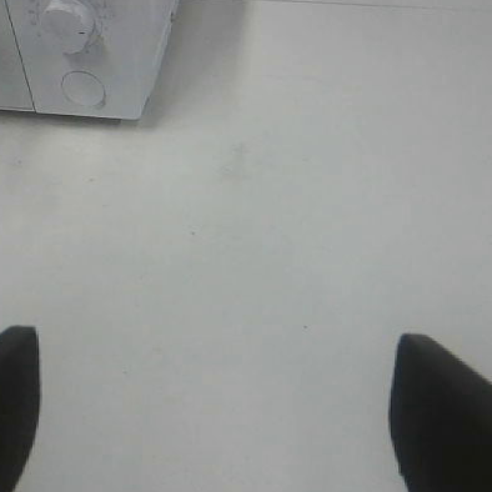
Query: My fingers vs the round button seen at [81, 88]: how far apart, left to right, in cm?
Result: left: 10.6
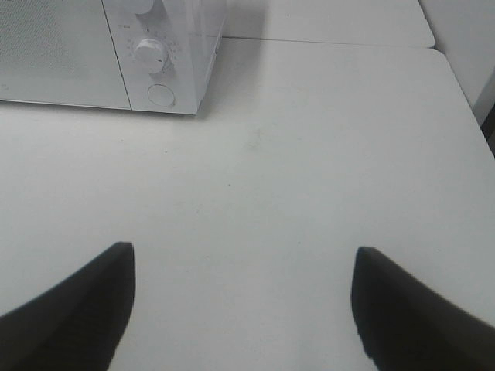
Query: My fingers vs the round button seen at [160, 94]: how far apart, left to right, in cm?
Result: left: 10.6
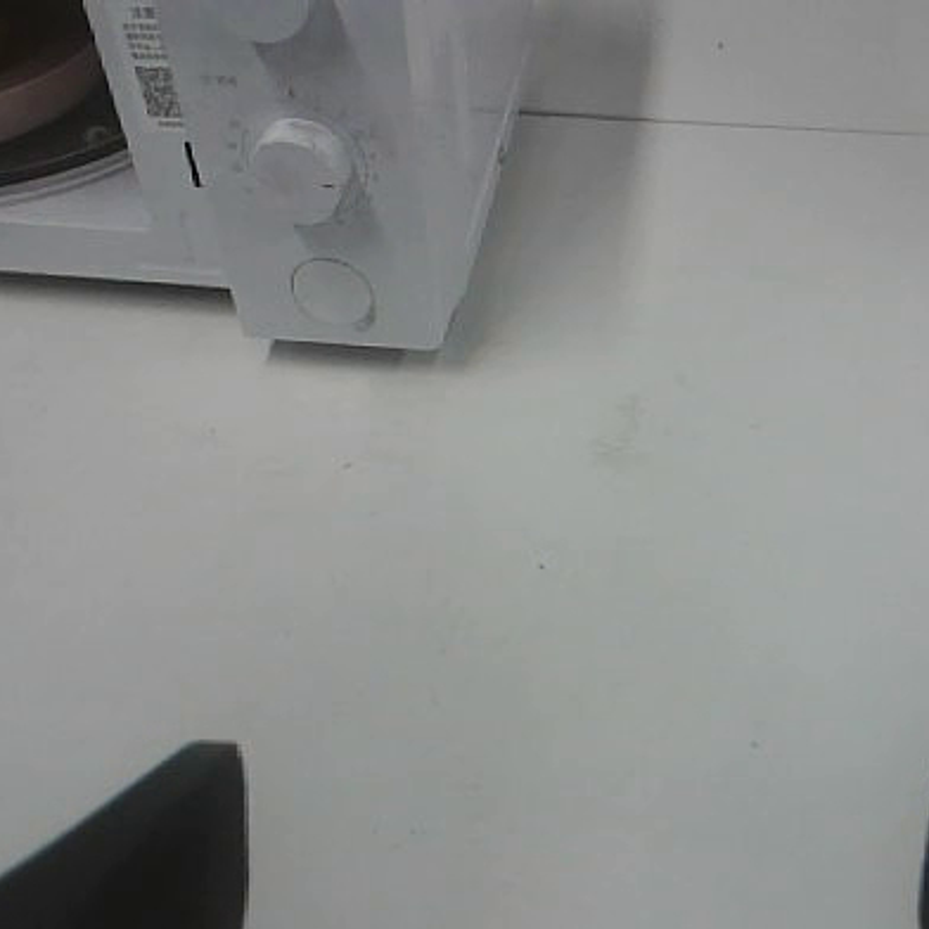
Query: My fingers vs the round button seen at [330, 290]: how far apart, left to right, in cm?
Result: left: 10.6
